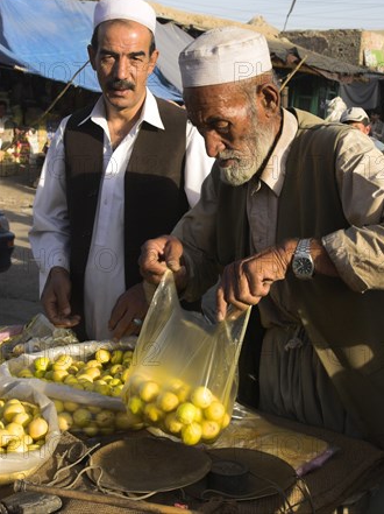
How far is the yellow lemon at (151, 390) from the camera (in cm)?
184.7
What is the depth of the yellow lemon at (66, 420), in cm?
201.6
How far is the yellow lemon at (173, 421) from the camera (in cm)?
176.5
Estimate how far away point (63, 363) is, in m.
2.39
